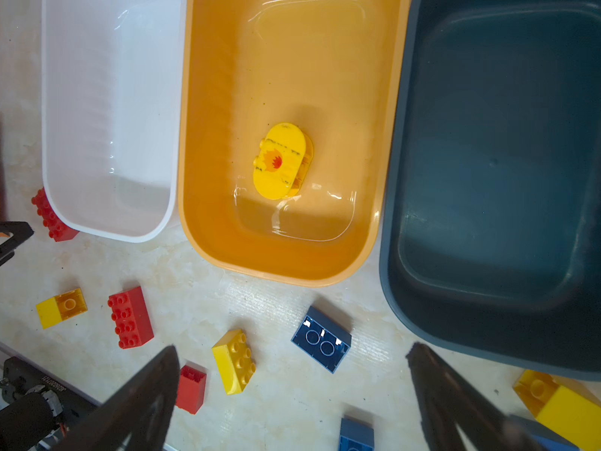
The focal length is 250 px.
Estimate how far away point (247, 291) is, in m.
0.279
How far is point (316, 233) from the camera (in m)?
0.249
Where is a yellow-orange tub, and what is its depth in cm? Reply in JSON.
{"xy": [296, 61], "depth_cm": 24.0}
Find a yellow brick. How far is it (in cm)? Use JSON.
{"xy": [231, 351], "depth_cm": 25.8}
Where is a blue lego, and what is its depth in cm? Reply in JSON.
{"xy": [322, 339], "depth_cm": 23.9}
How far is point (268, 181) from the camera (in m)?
0.223
